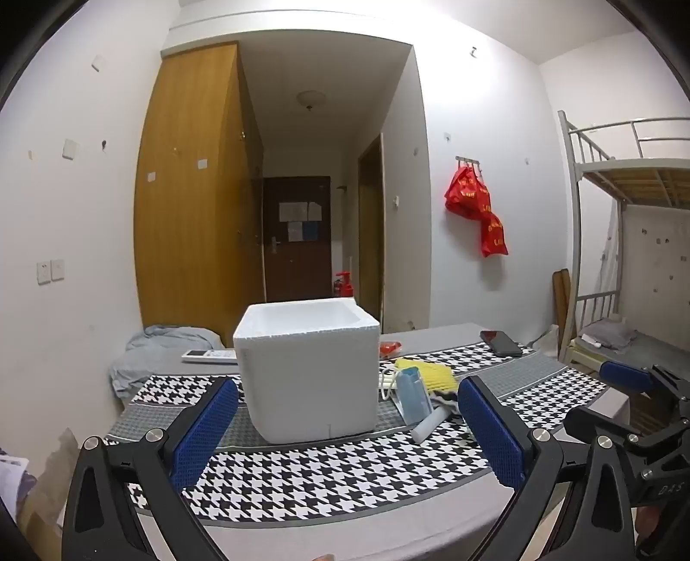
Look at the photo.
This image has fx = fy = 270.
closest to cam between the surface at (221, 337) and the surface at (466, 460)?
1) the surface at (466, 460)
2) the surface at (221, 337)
1)
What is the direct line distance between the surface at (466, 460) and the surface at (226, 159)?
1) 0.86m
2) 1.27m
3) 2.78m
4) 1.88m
4)
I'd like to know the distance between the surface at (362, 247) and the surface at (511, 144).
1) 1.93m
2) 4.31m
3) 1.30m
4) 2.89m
1)
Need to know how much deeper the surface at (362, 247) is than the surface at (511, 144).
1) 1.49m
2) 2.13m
1)
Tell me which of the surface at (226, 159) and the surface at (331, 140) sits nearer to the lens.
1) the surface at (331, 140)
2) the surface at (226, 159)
2)
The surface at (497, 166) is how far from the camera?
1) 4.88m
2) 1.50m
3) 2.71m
2)
